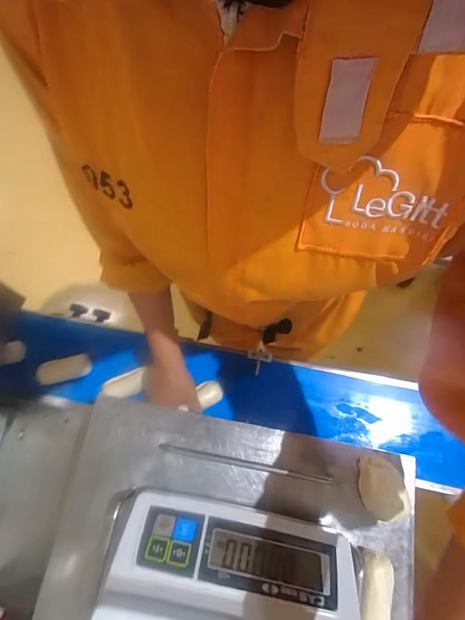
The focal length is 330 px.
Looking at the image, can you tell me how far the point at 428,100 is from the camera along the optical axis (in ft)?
0.533

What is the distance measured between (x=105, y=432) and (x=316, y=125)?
415 mm

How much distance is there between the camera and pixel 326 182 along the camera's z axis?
0.196 meters

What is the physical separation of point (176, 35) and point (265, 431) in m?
0.395

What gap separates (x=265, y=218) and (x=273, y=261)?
0.035 meters

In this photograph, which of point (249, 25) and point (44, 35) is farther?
point (44, 35)

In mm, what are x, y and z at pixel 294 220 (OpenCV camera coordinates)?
(40, -58, 218)

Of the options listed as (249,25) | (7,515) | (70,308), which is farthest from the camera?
(70,308)

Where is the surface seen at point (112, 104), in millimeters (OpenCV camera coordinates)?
(-75, -129, 211)

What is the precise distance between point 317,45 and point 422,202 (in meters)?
0.102

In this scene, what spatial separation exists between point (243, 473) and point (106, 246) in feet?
1.104

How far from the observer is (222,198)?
0.725 ft

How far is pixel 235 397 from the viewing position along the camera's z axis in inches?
24.64

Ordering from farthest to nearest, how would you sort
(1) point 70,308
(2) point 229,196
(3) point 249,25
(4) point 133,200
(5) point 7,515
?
(1) point 70,308 → (5) point 7,515 → (4) point 133,200 → (2) point 229,196 → (3) point 249,25

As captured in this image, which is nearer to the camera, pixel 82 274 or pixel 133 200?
pixel 133 200

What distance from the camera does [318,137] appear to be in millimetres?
175

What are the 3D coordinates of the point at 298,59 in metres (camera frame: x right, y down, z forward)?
(0.030, -0.112, 0.152)

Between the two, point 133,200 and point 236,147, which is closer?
point 236,147

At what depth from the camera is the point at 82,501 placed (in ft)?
1.318

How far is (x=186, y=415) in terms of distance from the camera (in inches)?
17.26

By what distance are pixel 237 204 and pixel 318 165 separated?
0.056 meters

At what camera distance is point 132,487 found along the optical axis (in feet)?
1.324

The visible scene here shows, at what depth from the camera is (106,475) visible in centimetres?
41.0
